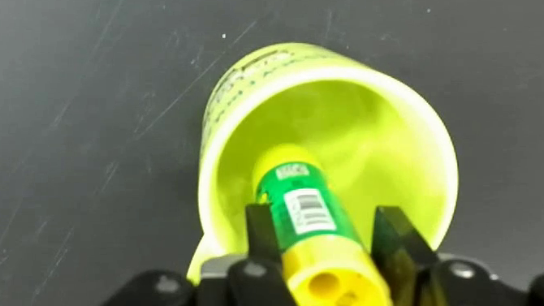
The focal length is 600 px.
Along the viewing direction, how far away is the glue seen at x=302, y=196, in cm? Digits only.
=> 17.7
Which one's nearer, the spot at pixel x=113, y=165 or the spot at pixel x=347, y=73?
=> spot at pixel x=347, y=73
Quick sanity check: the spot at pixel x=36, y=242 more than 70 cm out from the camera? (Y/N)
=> N
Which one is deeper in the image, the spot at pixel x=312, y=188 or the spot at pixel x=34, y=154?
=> spot at pixel x=34, y=154
